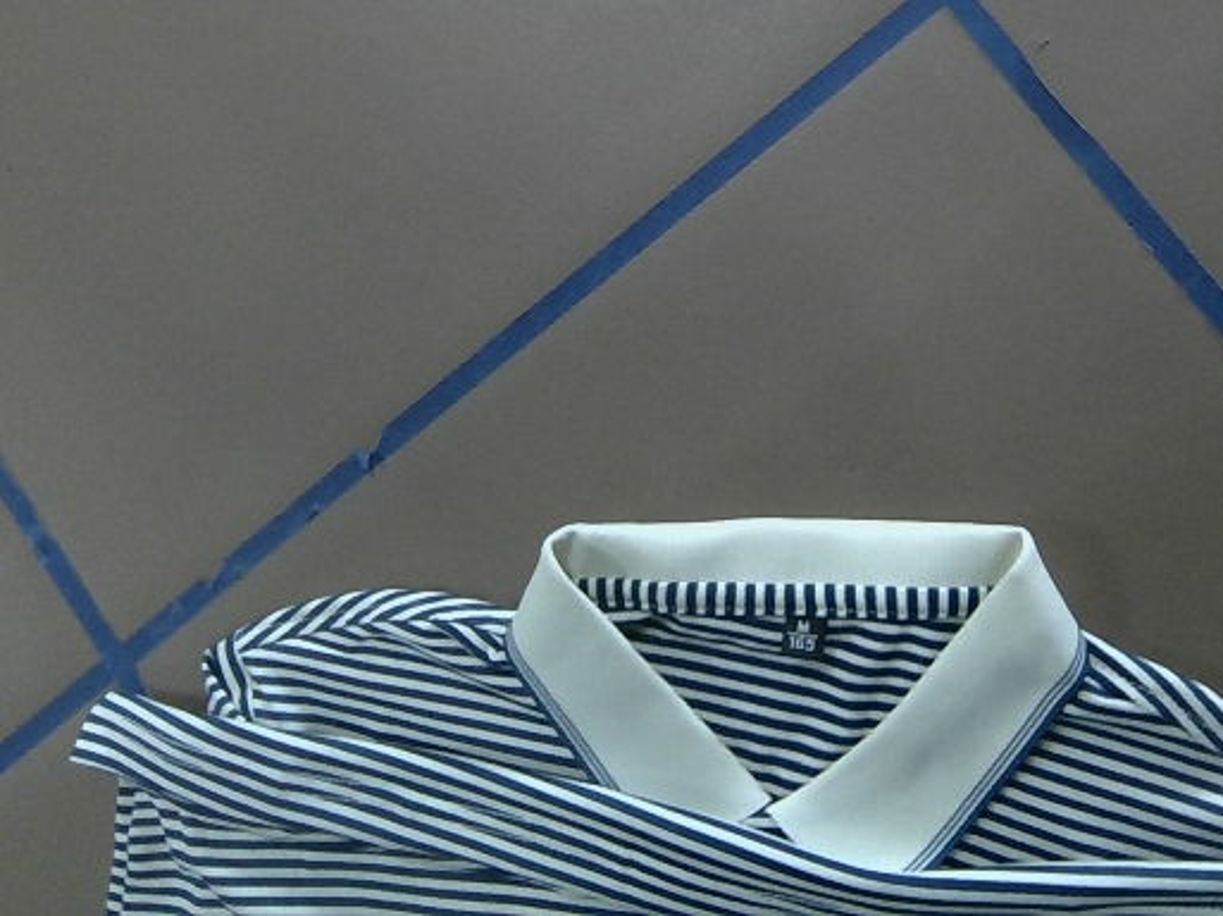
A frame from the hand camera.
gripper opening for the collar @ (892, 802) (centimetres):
9.4
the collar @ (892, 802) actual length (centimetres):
16.3
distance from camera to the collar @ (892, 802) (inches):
12.9
